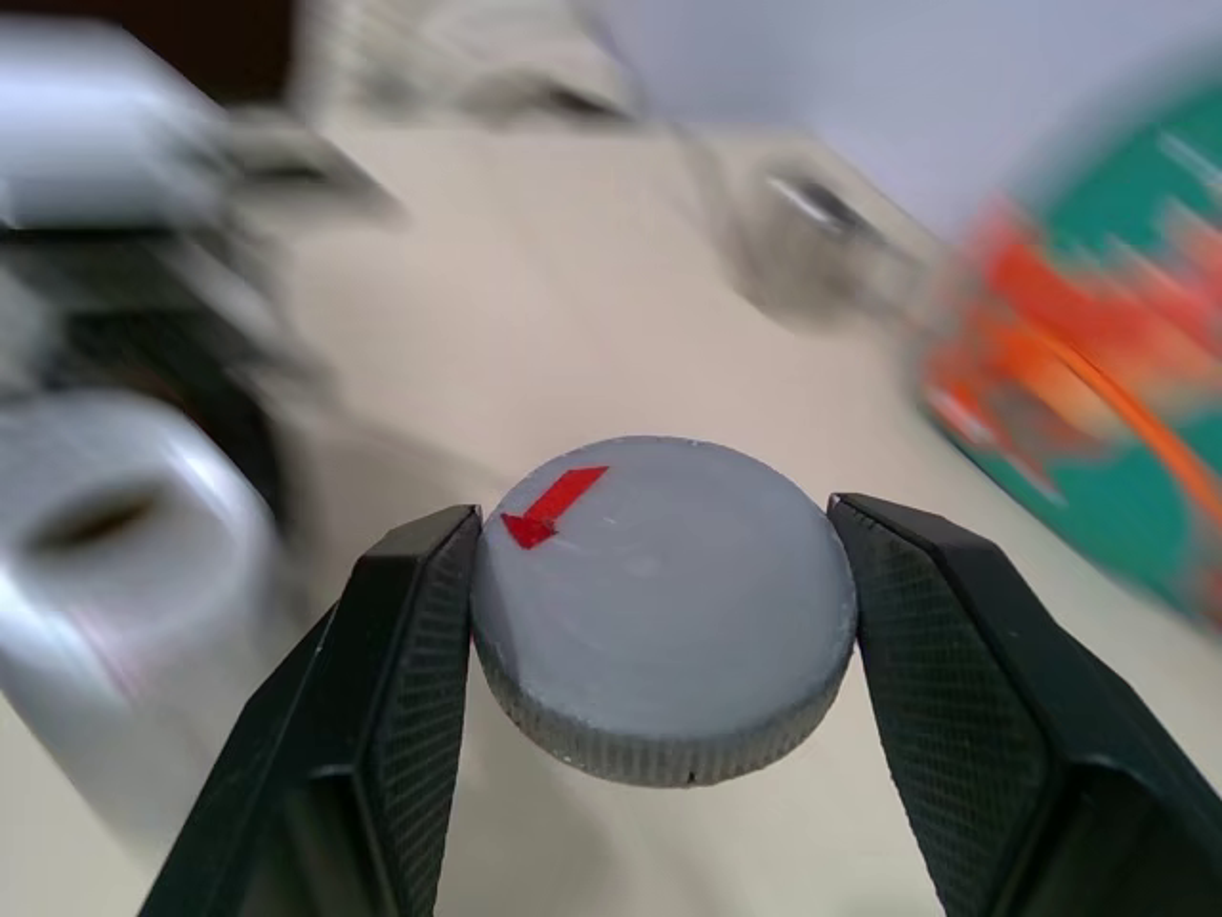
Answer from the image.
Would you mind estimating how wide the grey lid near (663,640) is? Maybe 0.045 m.
